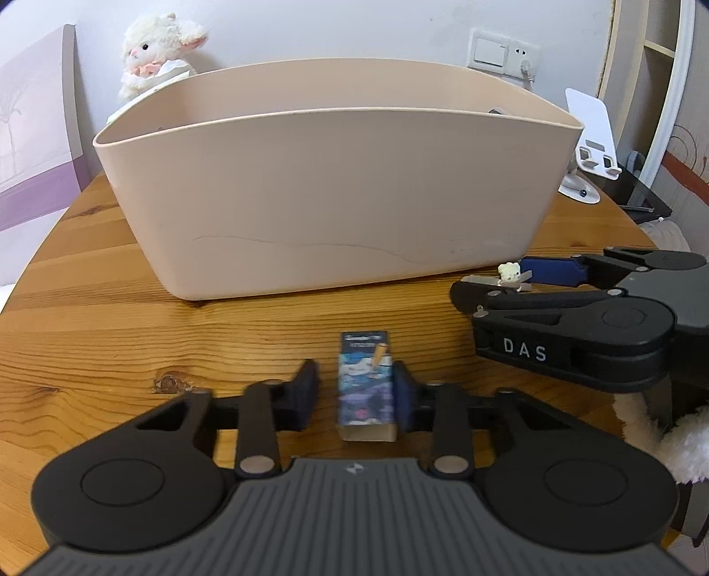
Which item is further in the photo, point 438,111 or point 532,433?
point 438,111

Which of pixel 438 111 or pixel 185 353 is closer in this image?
pixel 438 111

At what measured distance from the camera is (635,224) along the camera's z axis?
292mm

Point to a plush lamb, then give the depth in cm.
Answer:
(155, 49), 32.2 cm

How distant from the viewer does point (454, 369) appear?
165mm

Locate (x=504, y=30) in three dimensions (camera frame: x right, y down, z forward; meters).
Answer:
(0.292, -0.505, 0.447)

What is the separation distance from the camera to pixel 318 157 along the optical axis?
0.124 meters

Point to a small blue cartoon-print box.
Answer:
(366, 386)

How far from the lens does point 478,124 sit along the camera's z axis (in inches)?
4.78

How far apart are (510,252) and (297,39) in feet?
1.677

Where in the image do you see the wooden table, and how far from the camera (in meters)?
(89, 337), 0.167 meters

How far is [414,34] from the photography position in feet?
1.498

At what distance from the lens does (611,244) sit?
25.6 centimetres

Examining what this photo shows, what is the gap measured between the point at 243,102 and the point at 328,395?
257 millimetres

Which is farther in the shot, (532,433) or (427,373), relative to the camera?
(427,373)

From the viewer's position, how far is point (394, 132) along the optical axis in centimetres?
12.0

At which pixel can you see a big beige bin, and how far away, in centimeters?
[337, 213], 14.9 centimeters

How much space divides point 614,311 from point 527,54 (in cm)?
66.9

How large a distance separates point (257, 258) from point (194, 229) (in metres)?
0.036

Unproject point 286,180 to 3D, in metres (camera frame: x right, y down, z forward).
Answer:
(-0.028, -0.045, 0.131)

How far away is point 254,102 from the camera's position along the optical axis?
0.257 metres
